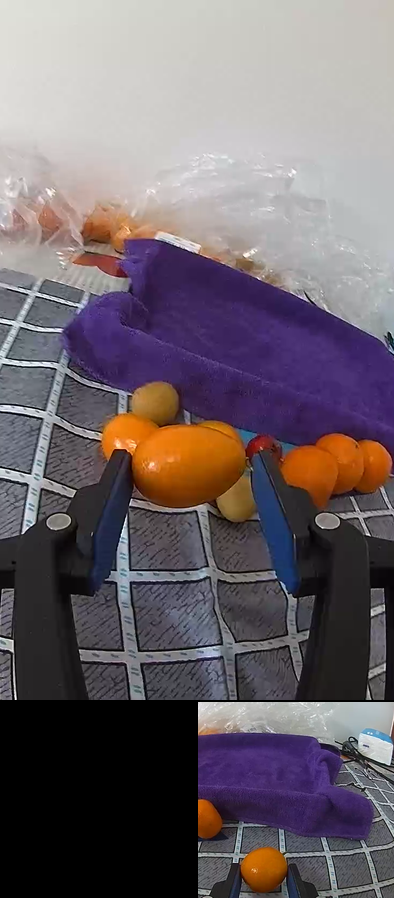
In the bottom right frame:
The distance between the lens and the purple towel seen at (247, 780) is 0.229 m.
The distance from the camera to pixel (366, 754) is 0.380 m.
Measured from the camera, pixel (390, 766) is 0.374 m away.
The camera is separated from pixel (301, 882) by 0.083 m.
As for pixel (342, 847) and pixel (355, 740), the farther away is pixel (355, 740).
The camera sees pixel (301, 788) at a depth of 0.228 m.
The straight-line distance between pixel (263, 780) and the purple towel seen at (247, 780) is 0.023 m.
The estimated depth of pixel (263, 780) from the camera is 0.232 m.
